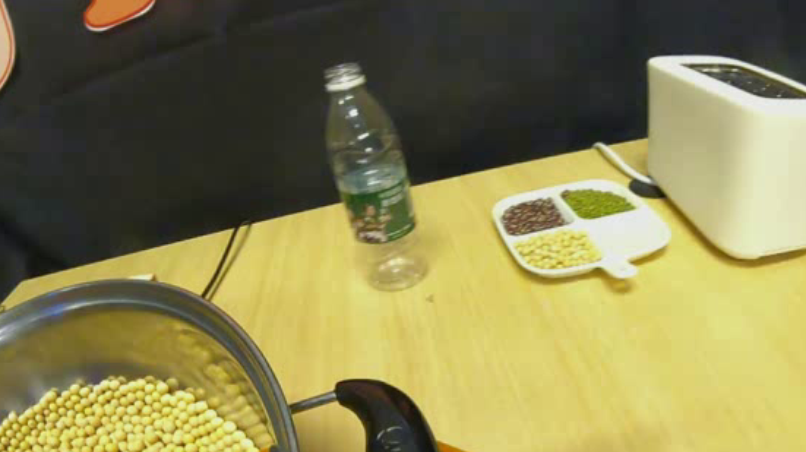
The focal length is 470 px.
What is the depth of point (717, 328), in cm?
26.9
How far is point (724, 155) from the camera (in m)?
0.278
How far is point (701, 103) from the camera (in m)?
0.289
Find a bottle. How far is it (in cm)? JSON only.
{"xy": [370, 176], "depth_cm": 37.0}
